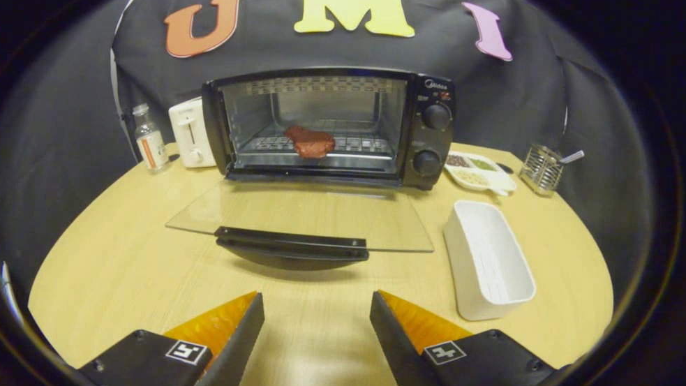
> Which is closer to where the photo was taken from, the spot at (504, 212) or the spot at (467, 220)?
Going with the spot at (467, 220).
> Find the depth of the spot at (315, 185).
The camera is 14.1 inches from the spot at (315, 185).
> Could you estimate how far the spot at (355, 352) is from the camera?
5.2 inches from the camera.
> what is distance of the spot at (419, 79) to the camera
Roughly 9.3 inches.
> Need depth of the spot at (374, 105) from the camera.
About 18.2 inches.
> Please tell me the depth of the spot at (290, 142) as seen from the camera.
Estimated at 15.2 inches.
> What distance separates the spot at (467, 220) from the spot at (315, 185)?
9.3 inches
